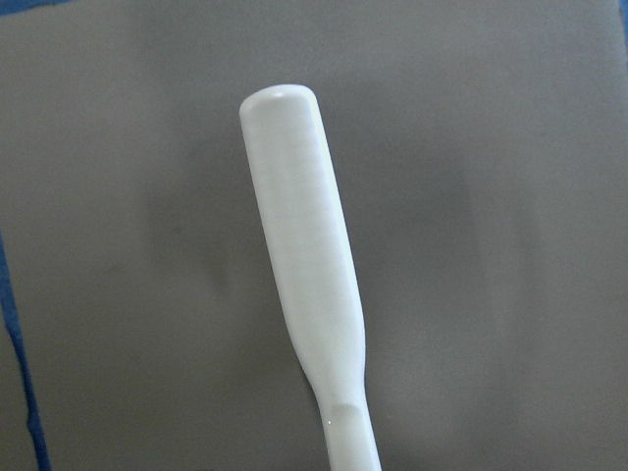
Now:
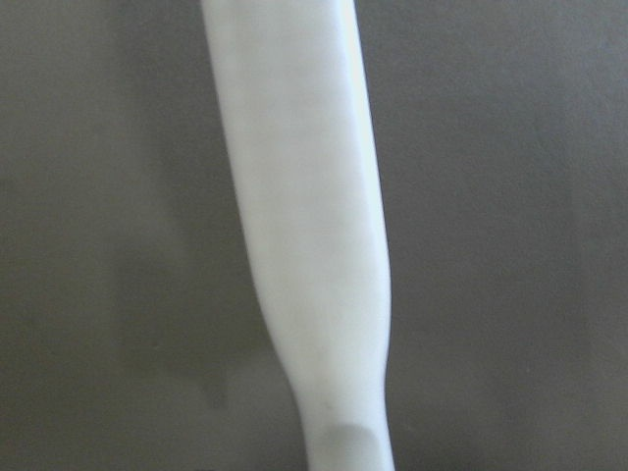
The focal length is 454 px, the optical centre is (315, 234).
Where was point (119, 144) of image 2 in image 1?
[190, 238]
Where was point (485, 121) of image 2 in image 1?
[423, 213]
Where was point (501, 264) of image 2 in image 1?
[440, 303]
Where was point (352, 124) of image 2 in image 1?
[337, 233]
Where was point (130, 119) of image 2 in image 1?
[197, 222]
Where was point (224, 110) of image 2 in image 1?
[264, 227]
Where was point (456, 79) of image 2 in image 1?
[403, 188]
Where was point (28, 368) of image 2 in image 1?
[132, 388]
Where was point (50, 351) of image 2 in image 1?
[146, 376]
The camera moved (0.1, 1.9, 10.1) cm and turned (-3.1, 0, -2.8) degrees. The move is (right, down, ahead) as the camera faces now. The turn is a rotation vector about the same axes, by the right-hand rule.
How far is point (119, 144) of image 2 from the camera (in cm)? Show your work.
In image 1: (190, 238)
Lens distortion: small
Corrected for the turn = (190, 238) rotated by (3.1, 0, 2.8) degrees = (190, 207)
Shift in x = 190 - 119 = 71 px
Pixels from centre = 190 - 315 = -125 px
Depth = (focal length * move right - pixels from centre * move ahead) / shift = (454 * 0.1 - (-125) * 10.1) / 71 = (45.4 - (-1262.5)) / 71 = 1307.9 / 71 = 18.4 cm
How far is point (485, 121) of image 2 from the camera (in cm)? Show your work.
In image 1: (423, 213)
Lens distortion: small
Corrected for the turn = (423, 213) rotated by (3.1, 0, 2.8) degrees = (425, 194)
Shift in y = 194 - 121 = 73 px
Pixels from centre = 194 - 234 = -40 px
Depth = (focal length * move down - pixels from centre * move ahead) / shift = (454 * 1.9 - (-40) * 10.1) / 73 = (862.6 - (-404)) / 73 = 1266.6 / 73 = 17.4 cm
